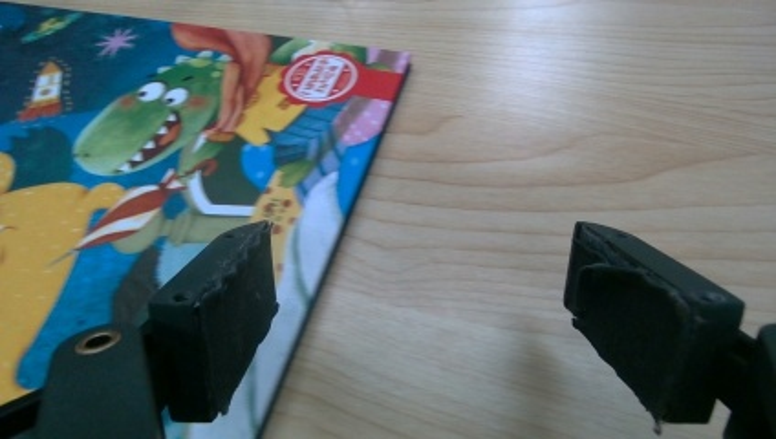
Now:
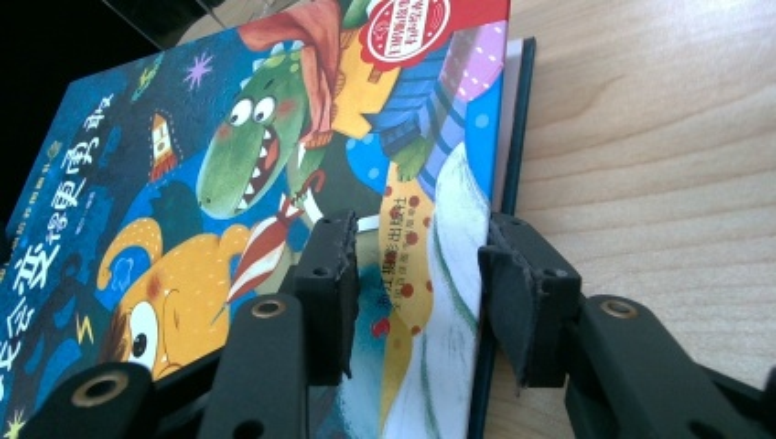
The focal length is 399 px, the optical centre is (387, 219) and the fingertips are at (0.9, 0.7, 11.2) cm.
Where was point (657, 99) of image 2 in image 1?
[478, 142]
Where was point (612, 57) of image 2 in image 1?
[457, 99]
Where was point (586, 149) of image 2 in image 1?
[424, 162]
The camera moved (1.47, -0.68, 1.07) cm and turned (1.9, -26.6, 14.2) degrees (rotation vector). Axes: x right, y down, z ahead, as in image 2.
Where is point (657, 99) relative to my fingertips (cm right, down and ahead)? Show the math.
In image 1: (478, 142)
Lens distortion: small, but the point shifts too little to triangulate reliably
Depth ≈ 11.8 cm
Right of the camera = (x - centre x) · depth / focal length = (657 - 387) · 11.8 / 399 = 8.0 cm
Down from the camera = (y - centre y) · depth / focal length = (99 - 219) · 11.8 / 399 = -3.5 cm
From the fingertips = (right, down, depth) - fingertips = (8.0, -3.5, 11.8) - (0.9, 0.7, 11.2) = (7.1, -4.2, 0.6) cm
Between the fingers? no
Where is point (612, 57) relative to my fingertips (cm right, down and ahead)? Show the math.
In image 1: (457, 99)
Lens distortion: small, but the point shifts too little to triangulate reliably
Depth ≈ 13.5 cm
Right of the camera = (x - centre x) · depth / focal length = (612 - 387) · 13.5 / 399 = 7.6 cm
Down from the camera = (y - centre y) · depth / focal length = (57 - 219) · 13.5 / 399 = -5.5 cm
From the fingertips = (right, down, depth) - fingertips = (7.6, -5.5, 13.5) - (0.9, 0.7, 11.2) = (6.7, -6.2, 2.3) cm
Between the fingers? no
